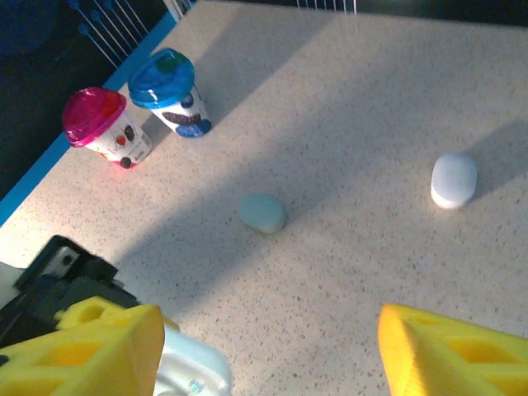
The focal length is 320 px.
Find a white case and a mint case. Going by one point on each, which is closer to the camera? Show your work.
White case: at (454, 180), depth ≈ 33.0 cm
Mint case: at (262, 213), depth ≈ 38.3 cm
Comparison: 33.0 < 38.3
Answer: white case
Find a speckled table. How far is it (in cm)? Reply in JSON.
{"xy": [355, 99], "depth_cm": 45.1}
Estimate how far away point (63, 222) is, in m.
0.520
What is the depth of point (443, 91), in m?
0.413
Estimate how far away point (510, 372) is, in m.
0.057
